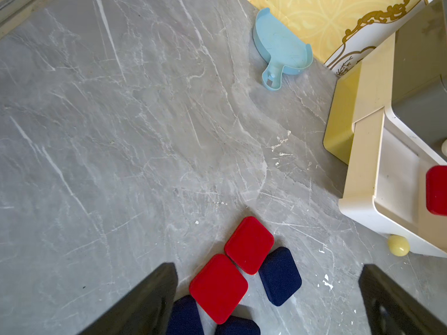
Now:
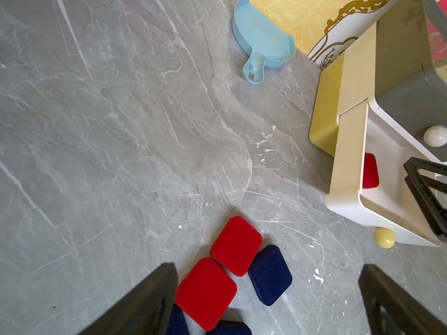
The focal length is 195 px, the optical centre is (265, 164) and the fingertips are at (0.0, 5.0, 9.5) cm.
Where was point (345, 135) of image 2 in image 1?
[361, 142]
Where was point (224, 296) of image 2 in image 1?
[235, 292]
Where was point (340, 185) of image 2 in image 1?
[354, 190]
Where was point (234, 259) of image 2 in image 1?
[246, 257]
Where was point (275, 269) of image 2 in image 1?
[285, 270]
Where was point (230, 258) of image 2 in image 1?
[242, 256]
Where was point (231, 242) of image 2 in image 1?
[244, 240]
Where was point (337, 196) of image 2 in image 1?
[351, 200]
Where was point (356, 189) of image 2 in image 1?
[371, 194]
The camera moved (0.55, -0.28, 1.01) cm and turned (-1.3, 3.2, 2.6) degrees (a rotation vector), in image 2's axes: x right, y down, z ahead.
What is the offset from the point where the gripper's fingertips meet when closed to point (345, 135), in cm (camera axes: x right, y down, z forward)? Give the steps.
In image 1: (361, 142)
Lens distortion: small
Corrected for the turn = (361, 142) rotated by (1.3, -3.2, -2.6) degrees = (347, 134)
Parallax in x = 347 − 345 = 2 px, too small to triangulate
Depth by eye ≈ 30.6 cm
Right of the camera ≈ 12.7 cm
Down from the camera ≈ -4.4 cm
Offset = (right, down, depth) − fingertips = (12.7, -4.4, 30.6) − (0.0, 5.0, 9.5) = (12.7, -9.4, 21.1) cm
Between the fingers? no
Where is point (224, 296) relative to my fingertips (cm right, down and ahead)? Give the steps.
In image 1: (235, 292)
Lens distortion: small
Corrected for the turn = (235, 292) rotated by (1.3, -3.2, -2.6) degrees = (230, 288)
Parallax in y = 288 − 296 = -8 px, too small to triangulate
Depth by eye ≈ 23.5 cm
Right of the camera ≈ -4.9 cm
Down from the camera ≈ 15.0 cm
Offset = (right, down, depth) − fingertips = (-4.9, 15.0, 23.5) − (0.0, 5.0, 9.5) = (-4.9, 10.0, 14.0) cm
Between the fingers? no
